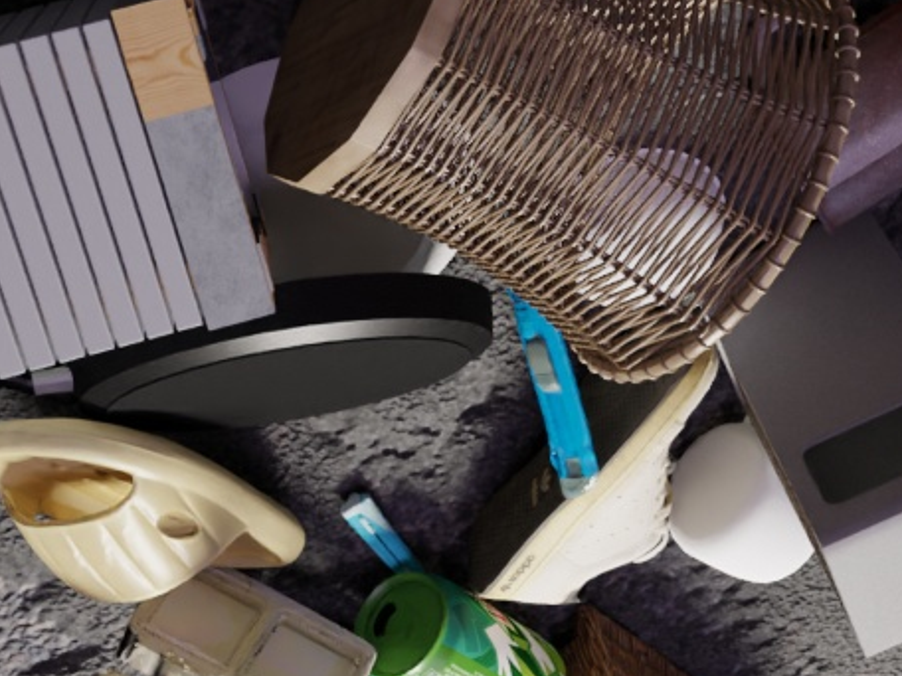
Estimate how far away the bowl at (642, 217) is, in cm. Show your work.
Edges: (646, 147), (646, 306)
Physical span parallel to the image plane ~ 9.2 cm
Apparent span = 306 - 147 = 159 px
Focal length ~ 1820 px
Distance from the camera = focal length * physical span / apparent span = 1820 * 9.2 / 159 = 105.3 cm
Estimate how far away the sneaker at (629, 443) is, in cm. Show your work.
Edges: (713, 350), (552, 606)
Physical span parallel to the image plane ~ 19.0 cm
Apparent span = sqrt((713 - 552)**2 + (606 - 350)**2) = 302 px
Distance from the camera = focal length * physical span / apparent span = 1820 * 19.0 / 302 = 114.5 cm
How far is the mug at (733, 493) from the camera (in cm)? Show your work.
Edges: (701, 435), (775, 582)
Physical span parallel to the image plane ~ 10.7 cm
Apparent span = sqrt((775 - 701)**2 + (582 - 435)**2) = 165 px
Distance from the camera = focal length * physical span / apparent span = 1820 * 10.7 / 165 = 118.0 cm
